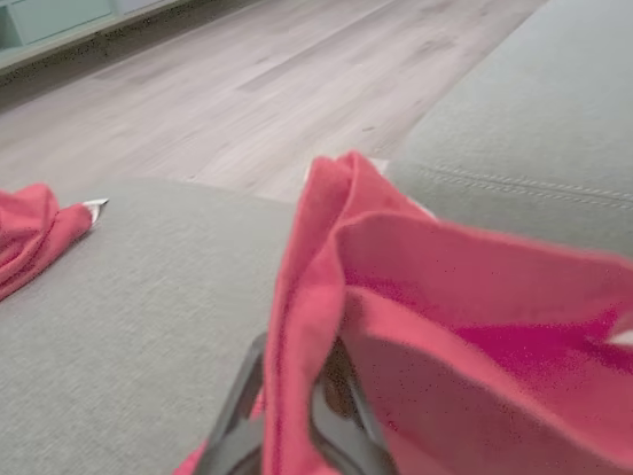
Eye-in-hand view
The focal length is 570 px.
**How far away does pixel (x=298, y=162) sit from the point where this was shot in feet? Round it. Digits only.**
4

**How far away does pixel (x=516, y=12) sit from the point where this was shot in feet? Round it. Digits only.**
7

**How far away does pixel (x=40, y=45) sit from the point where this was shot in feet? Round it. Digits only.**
7

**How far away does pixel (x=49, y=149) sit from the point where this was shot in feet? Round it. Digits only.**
5

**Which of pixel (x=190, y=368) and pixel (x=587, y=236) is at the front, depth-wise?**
pixel (x=190, y=368)

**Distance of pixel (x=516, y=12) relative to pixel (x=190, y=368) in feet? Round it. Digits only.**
7

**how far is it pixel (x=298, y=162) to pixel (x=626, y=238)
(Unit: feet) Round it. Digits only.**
3

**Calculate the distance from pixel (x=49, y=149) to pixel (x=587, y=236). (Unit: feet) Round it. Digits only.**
5

